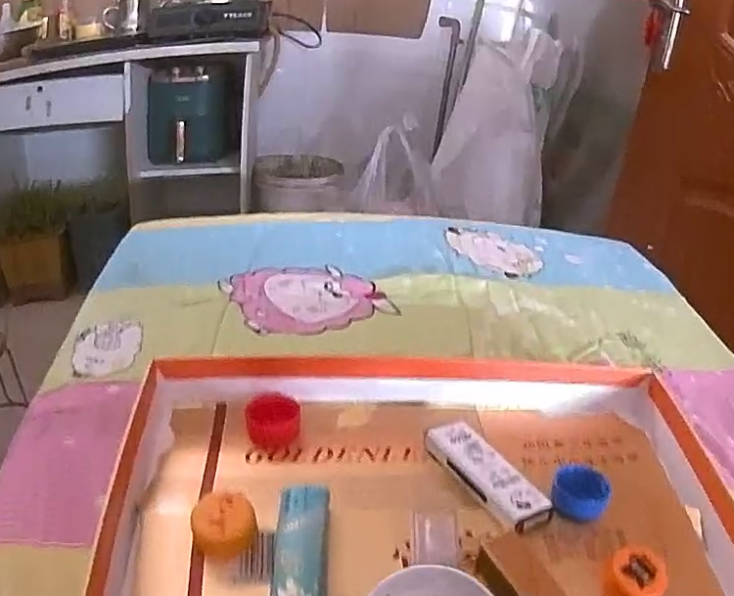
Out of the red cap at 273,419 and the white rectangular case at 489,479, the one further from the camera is the red cap.
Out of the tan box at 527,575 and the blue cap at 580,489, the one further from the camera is the blue cap.
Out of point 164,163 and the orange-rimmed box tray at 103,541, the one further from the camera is point 164,163.
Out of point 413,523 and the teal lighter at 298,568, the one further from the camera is point 413,523.
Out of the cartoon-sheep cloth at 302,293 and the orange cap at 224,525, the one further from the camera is the cartoon-sheep cloth.
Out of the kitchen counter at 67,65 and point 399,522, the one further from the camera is the kitchen counter at 67,65.
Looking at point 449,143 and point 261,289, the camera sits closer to point 261,289.
